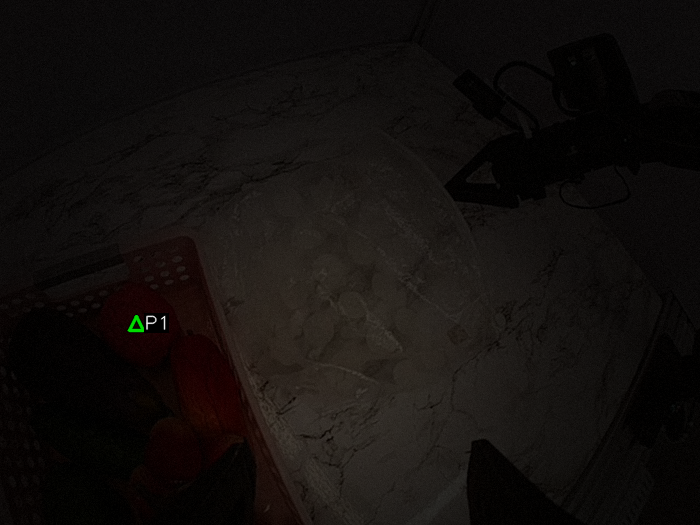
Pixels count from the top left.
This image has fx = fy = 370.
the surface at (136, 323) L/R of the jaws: left
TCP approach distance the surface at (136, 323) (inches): 5.5
